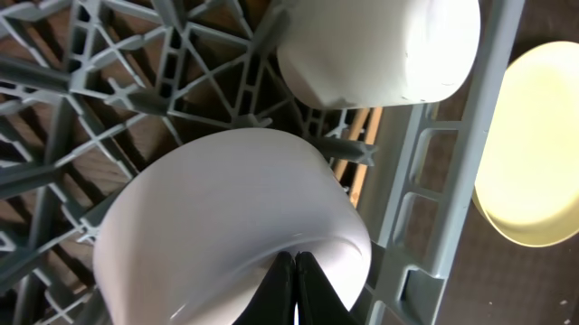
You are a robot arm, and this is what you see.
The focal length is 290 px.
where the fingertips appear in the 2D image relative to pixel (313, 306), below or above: above
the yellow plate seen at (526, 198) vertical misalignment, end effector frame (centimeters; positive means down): 8.7
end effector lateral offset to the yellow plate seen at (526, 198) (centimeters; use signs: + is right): 23.5
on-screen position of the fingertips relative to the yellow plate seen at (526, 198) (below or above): below
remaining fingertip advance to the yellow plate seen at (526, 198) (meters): 0.175
